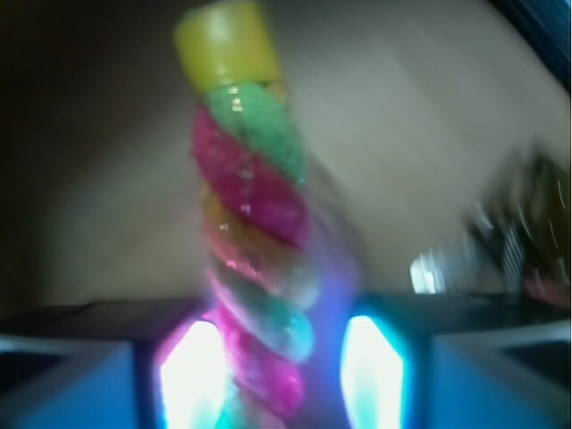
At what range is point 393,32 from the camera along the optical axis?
0.200 ft

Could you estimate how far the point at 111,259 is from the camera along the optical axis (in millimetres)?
61

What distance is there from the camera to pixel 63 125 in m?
0.061

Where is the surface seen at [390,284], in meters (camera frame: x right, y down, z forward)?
(0.025, 0.014, 0.061)

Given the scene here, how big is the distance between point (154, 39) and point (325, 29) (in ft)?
0.120

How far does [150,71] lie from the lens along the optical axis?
0.061m

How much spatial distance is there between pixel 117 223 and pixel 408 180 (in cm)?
6.1

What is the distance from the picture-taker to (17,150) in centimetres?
6.1

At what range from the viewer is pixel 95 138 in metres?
0.061

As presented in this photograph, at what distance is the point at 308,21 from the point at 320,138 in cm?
2.6

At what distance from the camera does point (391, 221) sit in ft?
0.199

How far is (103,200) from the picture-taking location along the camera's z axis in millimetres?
61

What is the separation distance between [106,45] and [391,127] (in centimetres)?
6.3

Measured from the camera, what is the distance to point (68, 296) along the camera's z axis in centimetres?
6.1

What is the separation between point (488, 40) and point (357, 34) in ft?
0.102

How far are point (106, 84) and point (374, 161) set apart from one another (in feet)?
0.194

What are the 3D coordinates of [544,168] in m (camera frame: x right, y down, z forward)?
(0.062, -0.011, 0.061)

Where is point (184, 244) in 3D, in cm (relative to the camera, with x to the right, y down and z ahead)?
(-1.8, 0.5, 6.1)
